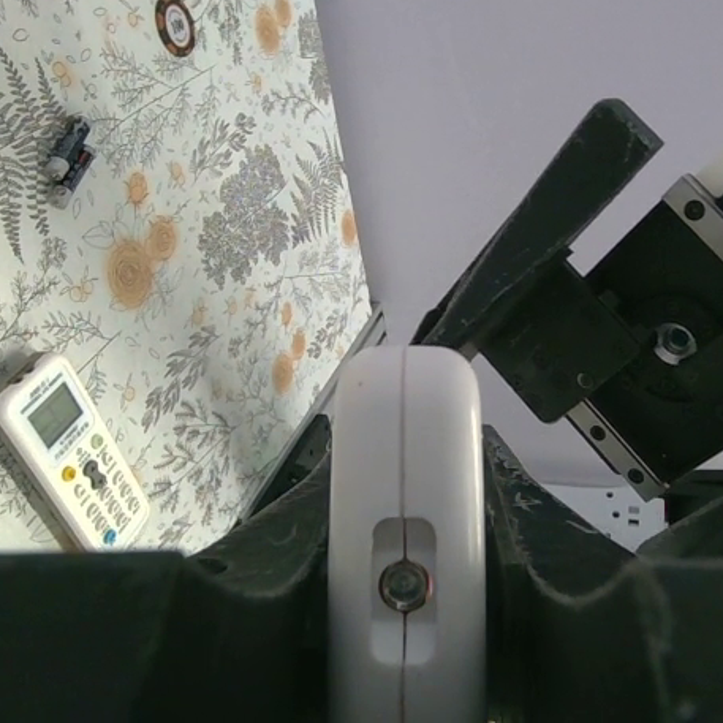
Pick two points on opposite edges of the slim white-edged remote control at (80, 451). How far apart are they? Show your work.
Physical span ≈ 4.6 cm
Edges: (36, 481), (107, 433)
Span in the image = √((107 − 36)² + (481 − 433)²) = 86 px
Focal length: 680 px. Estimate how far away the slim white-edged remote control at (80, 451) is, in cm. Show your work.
Distance from the camera = focal length × physical span ÷ span in the image = 680 × 4.6 ÷ 86 = 36.4 cm
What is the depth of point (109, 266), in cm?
42.0
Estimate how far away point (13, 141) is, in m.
0.351
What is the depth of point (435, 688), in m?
0.066
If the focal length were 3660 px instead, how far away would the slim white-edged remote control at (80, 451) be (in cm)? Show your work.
Distance from the camera = focal length × physical span ÷ span in the image = 3660 × 4.6 ÷ 86 = 195.8 cm
